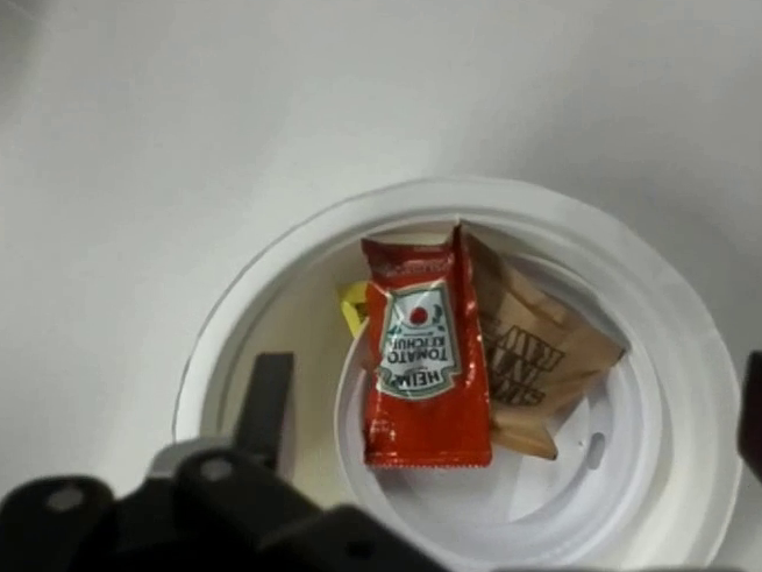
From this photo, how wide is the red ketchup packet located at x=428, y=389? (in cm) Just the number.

3

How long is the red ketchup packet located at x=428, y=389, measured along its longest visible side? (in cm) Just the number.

6

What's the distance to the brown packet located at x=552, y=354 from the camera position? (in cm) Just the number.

23

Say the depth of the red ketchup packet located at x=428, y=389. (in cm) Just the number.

23

